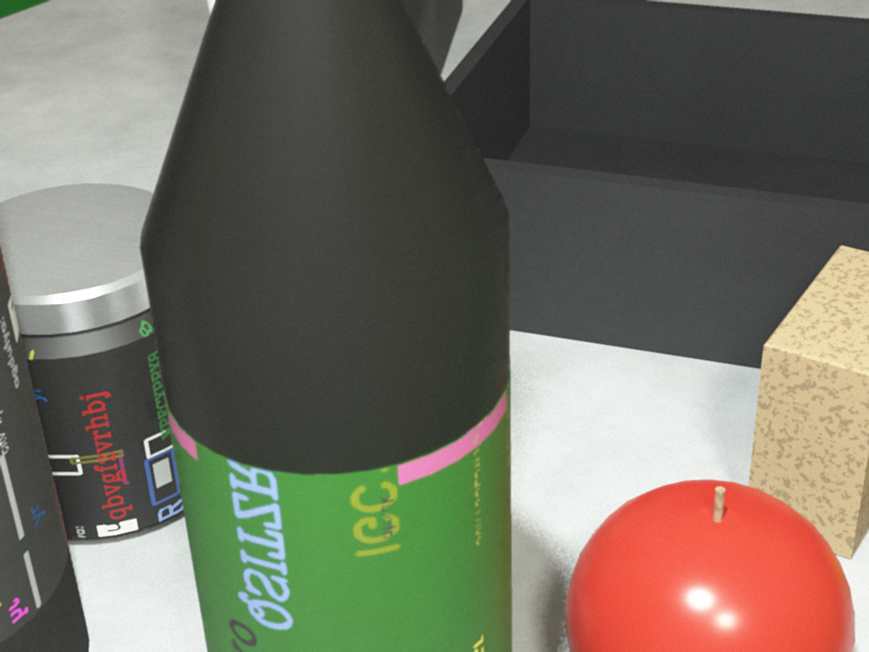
What's the depth of the point at <713, 0> in this frame in cm? No need to be exact. Reply in plain English. -> Seen from the camera, the point at <713, 0> lies at a depth of 92 cm.
Is the point at <428, 419> nearer the camera than the point at <719, 62>, or is it the reverse? Reply in plain English. -> In this photo, of the point at <428, 419> and the point at <719, 62>, the one closer to the camera is the point at <428, 419>.
Let me know the depth of the point at <3, 446>. (in cm) No need to be exact. Reply in plain English. -> The distance from the camera to the point at <3, 446> is 38 cm.
Measure how far the point at <713, 0> and the point at <428, 419> are from each other. (in cm) No need to be exact. Reply in plain English. -> The actual distance between the point at <713, 0> and the point at <428, 419> is close to 70 cm.
In terms of depth, which comes first from the camera: the point at <585, 307> or the point at <301, 405>? Reply in plain English. -> When the point at <585, 307> and the point at <301, 405> are compared by distance to the camera, the closer is the point at <301, 405>.
Q: distance between the point at <585, 307> and the point at <3, 446> in cm? No need to be exact. Reply in plain English. -> The Euclidean distance from the point at <585, 307> to the point at <3, 446> measures 27 cm.
In this picture, how far from the camera is the point at <518, 466> in cm? No need to be exact. Reply in plain English. -> The distance from the camera to the point at <518, 466> is 52 cm.
